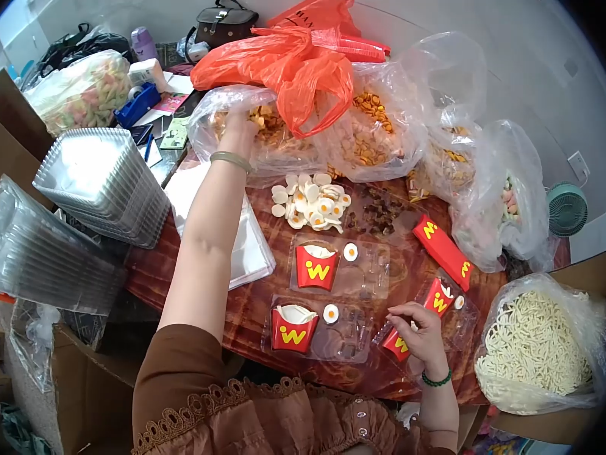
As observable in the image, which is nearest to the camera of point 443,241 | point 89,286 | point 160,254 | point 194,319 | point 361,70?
point 194,319

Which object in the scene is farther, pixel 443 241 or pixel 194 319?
pixel 443 241

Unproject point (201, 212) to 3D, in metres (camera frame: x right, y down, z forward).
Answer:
(-0.134, -0.021, 0.287)

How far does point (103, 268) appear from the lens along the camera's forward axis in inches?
11.33

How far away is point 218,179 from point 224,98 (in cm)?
15.3

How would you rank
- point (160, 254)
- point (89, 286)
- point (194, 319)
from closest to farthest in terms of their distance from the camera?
point (194, 319)
point (89, 286)
point (160, 254)

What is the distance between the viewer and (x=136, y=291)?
0.38 meters

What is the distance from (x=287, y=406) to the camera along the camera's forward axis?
19.1 centimetres

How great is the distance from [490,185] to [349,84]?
365mm

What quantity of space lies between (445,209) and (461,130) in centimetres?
22.9

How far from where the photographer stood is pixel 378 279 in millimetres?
444

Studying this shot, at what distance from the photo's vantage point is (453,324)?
44.0cm

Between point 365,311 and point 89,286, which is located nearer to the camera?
point 89,286

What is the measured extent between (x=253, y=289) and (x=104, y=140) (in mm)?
371

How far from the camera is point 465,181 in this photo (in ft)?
1.50

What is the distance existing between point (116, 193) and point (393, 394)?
630 millimetres

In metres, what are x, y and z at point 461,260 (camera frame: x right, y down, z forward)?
(0.384, 0.075, 0.462)

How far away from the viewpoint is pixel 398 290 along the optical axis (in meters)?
0.45

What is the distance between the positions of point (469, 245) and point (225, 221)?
534 millimetres

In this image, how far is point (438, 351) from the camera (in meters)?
0.29

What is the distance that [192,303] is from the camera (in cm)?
21.3

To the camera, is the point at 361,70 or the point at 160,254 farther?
the point at 160,254

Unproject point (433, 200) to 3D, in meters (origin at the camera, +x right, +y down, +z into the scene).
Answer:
(0.338, -0.070, 0.529)
